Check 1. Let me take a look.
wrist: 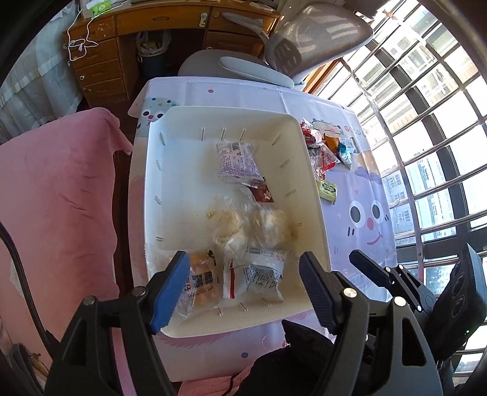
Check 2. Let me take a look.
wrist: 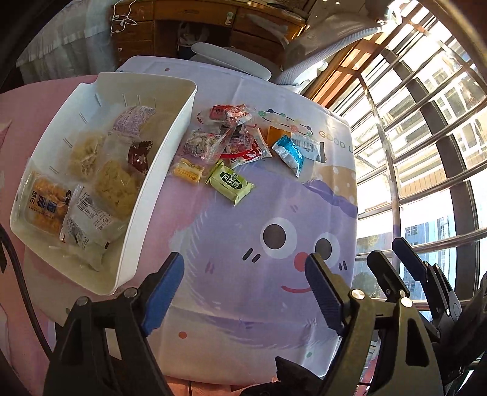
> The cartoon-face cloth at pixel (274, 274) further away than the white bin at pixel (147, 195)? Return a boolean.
true
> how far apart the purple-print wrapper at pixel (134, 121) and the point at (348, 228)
The distance is about 17.6in.
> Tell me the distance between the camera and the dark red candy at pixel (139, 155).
Its depth is about 10.1in.
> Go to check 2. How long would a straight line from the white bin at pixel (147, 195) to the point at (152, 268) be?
4.3in
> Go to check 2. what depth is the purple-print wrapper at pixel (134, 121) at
That's 9.6in.
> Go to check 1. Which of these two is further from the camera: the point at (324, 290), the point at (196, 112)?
The more distant is the point at (196, 112).
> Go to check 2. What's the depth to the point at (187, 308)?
I'd say 9.3in.
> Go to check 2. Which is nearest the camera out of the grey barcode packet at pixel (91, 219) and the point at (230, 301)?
Looks like the grey barcode packet at pixel (91, 219).
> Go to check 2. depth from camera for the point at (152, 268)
Depth: 9.4in.
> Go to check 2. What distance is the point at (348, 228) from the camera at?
I'd say 13.5in.
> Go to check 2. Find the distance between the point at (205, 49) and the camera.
14.3in.
